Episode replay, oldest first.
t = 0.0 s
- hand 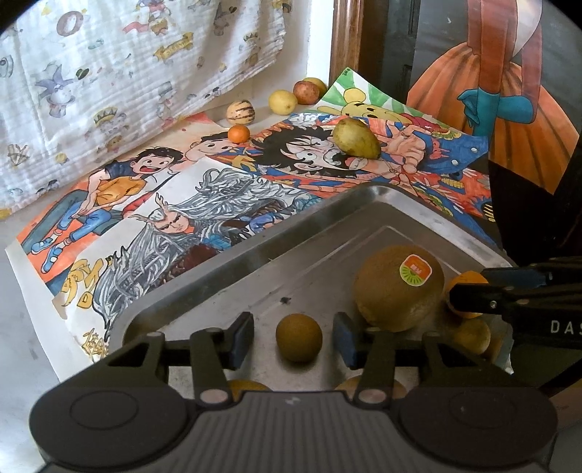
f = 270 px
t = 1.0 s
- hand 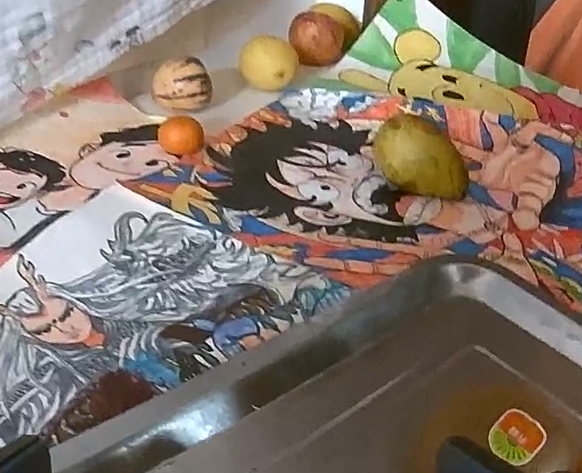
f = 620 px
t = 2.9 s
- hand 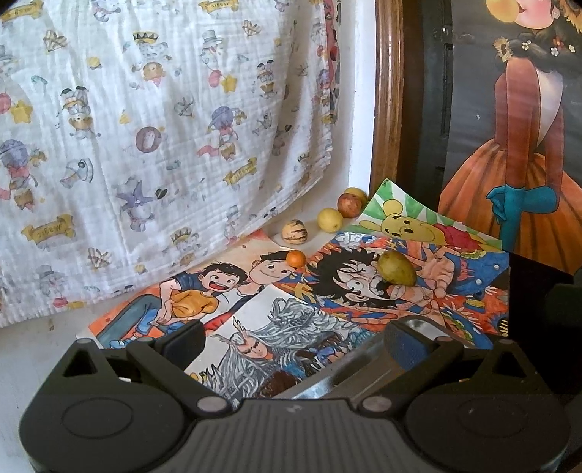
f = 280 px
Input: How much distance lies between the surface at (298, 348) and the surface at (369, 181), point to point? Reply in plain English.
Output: The distance from the surface at (298, 348) to the surface at (369, 181) is 58.6 centimeters.
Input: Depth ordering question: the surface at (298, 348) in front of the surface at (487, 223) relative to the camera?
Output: Yep
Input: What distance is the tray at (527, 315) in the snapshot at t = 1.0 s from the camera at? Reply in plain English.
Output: The distance between the camera and the tray at (527, 315) in the snapshot at t = 1.0 s comes out to 31.4 centimeters.
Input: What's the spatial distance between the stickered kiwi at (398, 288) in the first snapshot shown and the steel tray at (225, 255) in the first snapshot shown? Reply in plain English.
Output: Straight-line distance, the stickered kiwi at (398, 288) in the first snapshot shown to the steel tray at (225, 255) in the first snapshot shown: 12.3 centimeters.
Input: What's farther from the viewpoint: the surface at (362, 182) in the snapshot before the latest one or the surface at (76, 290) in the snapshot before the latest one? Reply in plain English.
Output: Comparing the surface at (76, 290) in the snapshot before the latest one and the surface at (362, 182) in the snapshot before the latest one, the more distant object is the surface at (362, 182) in the snapshot before the latest one.
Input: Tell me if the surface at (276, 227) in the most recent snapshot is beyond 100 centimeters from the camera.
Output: Nope
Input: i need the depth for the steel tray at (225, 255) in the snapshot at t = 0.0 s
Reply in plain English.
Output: From where the picture was taken, the steel tray at (225, 255) in the snapshot at t = 0.0 s is about 19.6 centimeters away.
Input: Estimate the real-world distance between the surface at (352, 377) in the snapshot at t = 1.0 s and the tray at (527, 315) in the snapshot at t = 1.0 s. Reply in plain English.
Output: The straight-line distance between the surface at (352, 377) in the snapshot at t = 1.0 s and the tray at (527, 315) in the snapshot at t = 1.0 s is 11.1 centimeters.
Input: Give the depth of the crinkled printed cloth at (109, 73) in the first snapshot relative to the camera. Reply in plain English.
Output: In camera coordinates, the crinkled printed cloth at (109, 73) in the first snapshot has a depth of 22.7 centimeters.
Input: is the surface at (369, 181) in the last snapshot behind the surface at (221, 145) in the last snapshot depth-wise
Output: Yep
